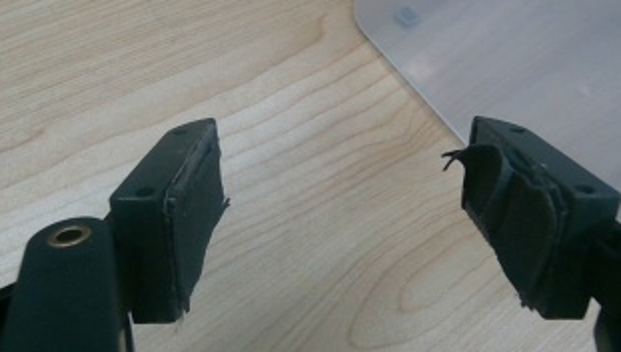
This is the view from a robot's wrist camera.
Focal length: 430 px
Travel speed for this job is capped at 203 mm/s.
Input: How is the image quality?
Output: slightly soft and grainy
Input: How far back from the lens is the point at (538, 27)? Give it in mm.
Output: 130 millimeters.
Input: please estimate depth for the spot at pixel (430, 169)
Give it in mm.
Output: 178 millimeters.
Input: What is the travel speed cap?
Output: 203 mm/s
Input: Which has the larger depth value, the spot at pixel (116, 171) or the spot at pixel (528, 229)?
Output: The spot at pixel (116, 171).
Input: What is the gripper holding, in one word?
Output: nothing
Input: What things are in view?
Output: gripper fingers, wood-grain surface, translucent flat-looking item
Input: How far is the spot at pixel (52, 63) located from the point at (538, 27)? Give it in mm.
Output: 188 millimeters.
